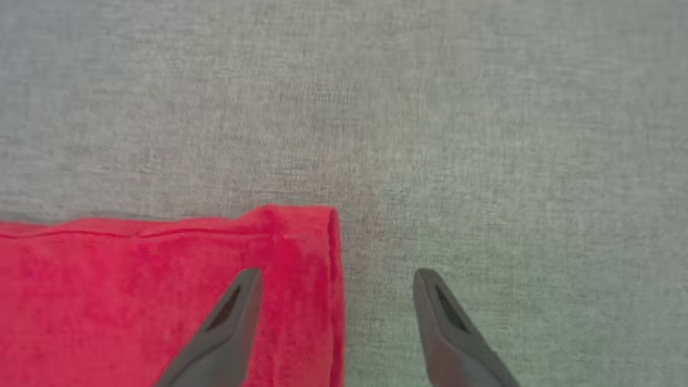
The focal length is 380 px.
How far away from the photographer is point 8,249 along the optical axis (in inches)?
4.80

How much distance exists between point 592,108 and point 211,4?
0.509 feet

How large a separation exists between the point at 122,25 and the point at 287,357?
5.52 inches

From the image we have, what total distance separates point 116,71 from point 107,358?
0.336 feet

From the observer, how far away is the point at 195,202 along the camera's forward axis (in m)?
0.132

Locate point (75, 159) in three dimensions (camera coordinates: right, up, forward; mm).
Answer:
(-95, 12, 133)

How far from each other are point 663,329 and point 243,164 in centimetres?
15.8

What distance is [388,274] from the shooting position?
0.426 ft

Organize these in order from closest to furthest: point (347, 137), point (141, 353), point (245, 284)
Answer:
point (245, 284)
point (141, 353)
point (347, 137)

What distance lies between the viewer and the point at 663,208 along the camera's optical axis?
0.143 m

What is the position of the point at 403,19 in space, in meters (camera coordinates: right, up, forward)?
(0.024, 0.069, 0.156)

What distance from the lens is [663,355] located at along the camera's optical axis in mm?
130

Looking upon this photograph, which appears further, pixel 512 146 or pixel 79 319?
pixel 512 146

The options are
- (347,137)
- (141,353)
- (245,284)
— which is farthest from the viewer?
(347,137)

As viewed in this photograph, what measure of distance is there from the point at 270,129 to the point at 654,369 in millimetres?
158

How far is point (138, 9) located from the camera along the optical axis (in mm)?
152

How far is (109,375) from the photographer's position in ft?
0.374

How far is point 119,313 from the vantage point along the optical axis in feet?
0.382

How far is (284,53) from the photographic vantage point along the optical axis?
14.9 cm

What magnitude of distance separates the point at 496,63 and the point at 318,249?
10.2 centimetres

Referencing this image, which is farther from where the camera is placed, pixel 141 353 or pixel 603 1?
pixel 603 1

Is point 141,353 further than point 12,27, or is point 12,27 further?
point 12,27

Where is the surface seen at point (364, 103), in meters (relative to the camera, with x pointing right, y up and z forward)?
(0.008, 0.033, 0.145)
